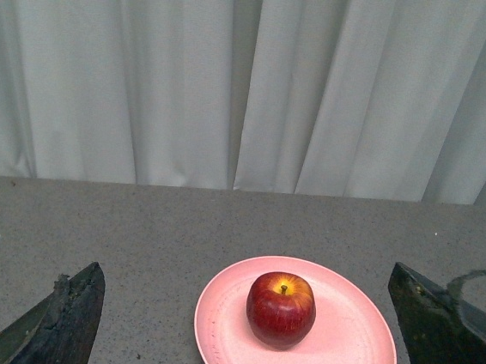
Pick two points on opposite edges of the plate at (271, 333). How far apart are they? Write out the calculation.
True span ≈ 22.4 cm
Opposite edges: (195, 333), (390, 333)
Span in pixels = 390 - 195 = 195 px
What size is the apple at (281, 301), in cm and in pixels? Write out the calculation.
True span ≈ 8.3 cm
Opposite edges: (281, 272), (281, 348)
Span in pixels = 348 - 272 = 76 px
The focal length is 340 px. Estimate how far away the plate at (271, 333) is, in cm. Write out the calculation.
Depth = focal length × true span / span in pixels = 340 × 22.4 / 195 = 39.1 cm
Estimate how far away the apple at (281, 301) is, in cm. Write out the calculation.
Depth = focal length × true span / span in pixels = 340 × 8.3 / 76 = 37.1 cm
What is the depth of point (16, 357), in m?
0.063
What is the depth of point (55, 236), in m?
0.554
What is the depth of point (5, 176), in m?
0.708
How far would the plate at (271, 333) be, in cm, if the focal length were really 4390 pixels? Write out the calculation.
Depth = focal length × true span / span in pixels = 4390 × 22.4 / 195 = 504.3 cm
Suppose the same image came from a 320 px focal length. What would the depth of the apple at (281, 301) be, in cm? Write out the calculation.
Depth = focal length × true span / span in pixels = 320 × 8.3 / 76 = 34.9 cm
